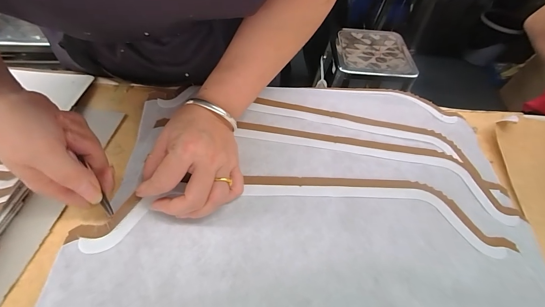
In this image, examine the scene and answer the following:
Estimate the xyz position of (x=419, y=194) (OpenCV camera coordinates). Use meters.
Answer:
(0.158, 0.044, 0.275)

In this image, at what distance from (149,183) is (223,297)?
113 millimetres

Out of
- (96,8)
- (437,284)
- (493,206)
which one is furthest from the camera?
(493,206)

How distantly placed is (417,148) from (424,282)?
6.05 inches

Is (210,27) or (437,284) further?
(210,27)

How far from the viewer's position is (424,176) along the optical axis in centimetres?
28.9

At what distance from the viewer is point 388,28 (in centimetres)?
157.0

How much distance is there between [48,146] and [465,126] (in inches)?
17.32

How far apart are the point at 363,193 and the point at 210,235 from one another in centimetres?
16.2

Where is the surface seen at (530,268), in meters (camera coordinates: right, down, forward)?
(0.238, 0.106, 0.235)

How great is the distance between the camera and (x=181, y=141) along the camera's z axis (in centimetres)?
22.0

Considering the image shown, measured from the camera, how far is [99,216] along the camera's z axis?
9.61 inches

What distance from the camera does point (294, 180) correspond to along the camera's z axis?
277mm

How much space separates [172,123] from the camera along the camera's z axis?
24.4cm

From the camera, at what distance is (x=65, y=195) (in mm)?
219

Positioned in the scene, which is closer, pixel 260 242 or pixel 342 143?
pixel 260 242

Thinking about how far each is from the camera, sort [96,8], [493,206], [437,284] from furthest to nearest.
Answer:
[493,206] → [437,284] → [96,8]

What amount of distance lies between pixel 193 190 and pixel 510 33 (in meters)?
2.253

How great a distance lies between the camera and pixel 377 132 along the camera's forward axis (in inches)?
12.80

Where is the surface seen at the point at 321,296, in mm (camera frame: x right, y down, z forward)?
(40, 117, 211)

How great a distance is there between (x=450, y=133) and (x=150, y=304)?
37.3 cm

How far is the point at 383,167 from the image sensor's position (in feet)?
0.970

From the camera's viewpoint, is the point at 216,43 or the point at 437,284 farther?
the point at 216,43
